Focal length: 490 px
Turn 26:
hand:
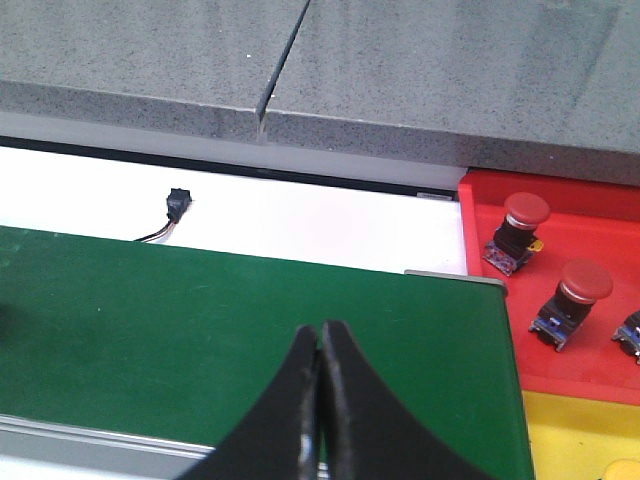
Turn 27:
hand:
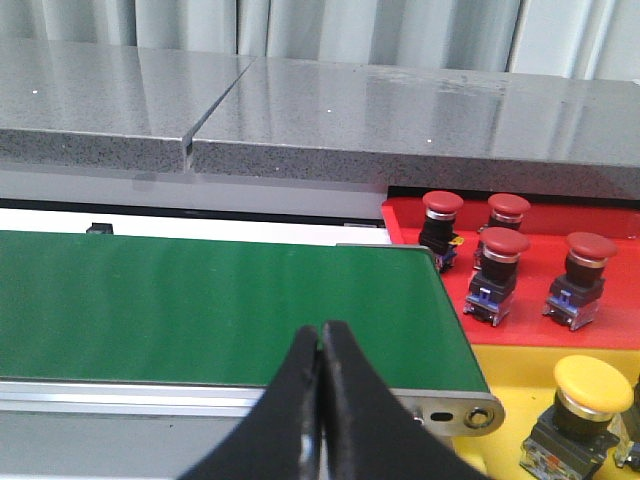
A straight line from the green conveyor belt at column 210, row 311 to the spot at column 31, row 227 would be 32.8 centimeters long.
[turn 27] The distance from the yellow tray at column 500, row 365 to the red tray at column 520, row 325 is 7.7 centimeters.
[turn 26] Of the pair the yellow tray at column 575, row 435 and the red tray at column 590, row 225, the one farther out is the red tray.
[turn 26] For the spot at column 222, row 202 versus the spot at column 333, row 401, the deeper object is the spot at column 222, row 202.
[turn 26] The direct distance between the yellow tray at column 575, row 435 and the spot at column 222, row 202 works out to 38.2 centimeters.
